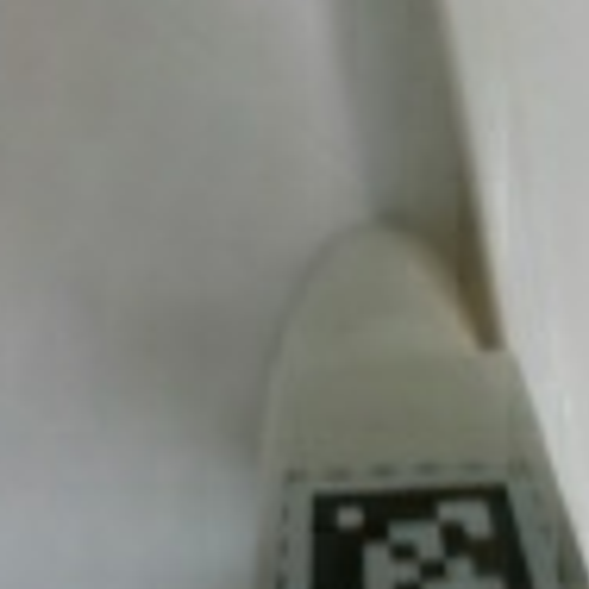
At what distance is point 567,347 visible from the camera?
126 millimetres

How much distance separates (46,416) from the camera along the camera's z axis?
157mm

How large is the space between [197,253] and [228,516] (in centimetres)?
2.5

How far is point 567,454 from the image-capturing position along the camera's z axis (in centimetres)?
12.9

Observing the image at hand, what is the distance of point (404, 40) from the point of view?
0.478 ft

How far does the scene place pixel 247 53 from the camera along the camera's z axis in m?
0.15

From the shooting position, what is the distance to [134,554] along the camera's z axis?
161 mm

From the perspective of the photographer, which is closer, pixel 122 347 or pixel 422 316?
pixel 422 316

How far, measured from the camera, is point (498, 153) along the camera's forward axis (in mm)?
122

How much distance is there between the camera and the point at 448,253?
0.494 ft

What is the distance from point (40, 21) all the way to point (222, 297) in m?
0.03

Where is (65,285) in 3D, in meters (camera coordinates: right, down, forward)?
(-0.035, -0.001, 0.153)

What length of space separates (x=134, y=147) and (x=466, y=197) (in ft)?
0.16

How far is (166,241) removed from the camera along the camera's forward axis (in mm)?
152

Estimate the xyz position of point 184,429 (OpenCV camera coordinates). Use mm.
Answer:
(-17, 12, 157)

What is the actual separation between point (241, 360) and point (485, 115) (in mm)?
50

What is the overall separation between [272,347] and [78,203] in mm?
31

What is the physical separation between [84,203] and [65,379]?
0.02 meters

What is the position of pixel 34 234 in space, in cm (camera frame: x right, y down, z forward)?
(-3.9, -0.5, 15.2)
